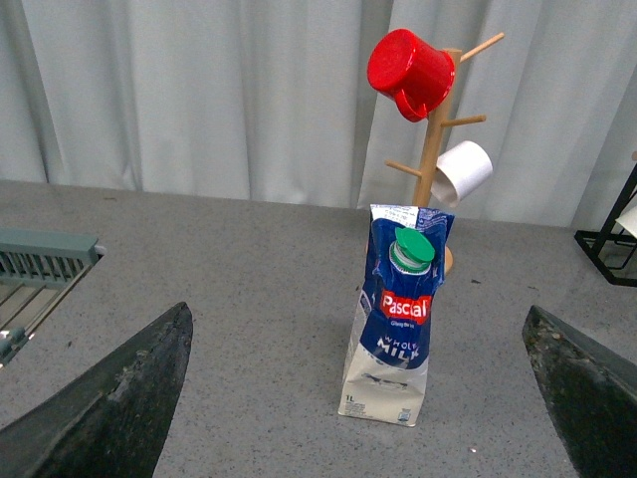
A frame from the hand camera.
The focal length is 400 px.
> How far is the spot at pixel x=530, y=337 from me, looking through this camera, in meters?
The spot at pixel x=530, y=337 is at a depth of 0.097 m.
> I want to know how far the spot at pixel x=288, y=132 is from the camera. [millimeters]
Along the camera's viewing axis, the spot at pixel x=288, y=132 is 661 mm out.
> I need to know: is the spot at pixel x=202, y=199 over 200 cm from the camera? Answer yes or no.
No
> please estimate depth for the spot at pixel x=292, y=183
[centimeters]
The spot at pixel x=292, y=183 sits 71.0 cm from the camera.
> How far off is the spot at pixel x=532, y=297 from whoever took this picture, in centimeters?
The spot at pixel x=532, y=297 sits 54.5 cm from the camera.
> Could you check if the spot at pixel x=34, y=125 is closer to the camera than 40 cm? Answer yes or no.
No
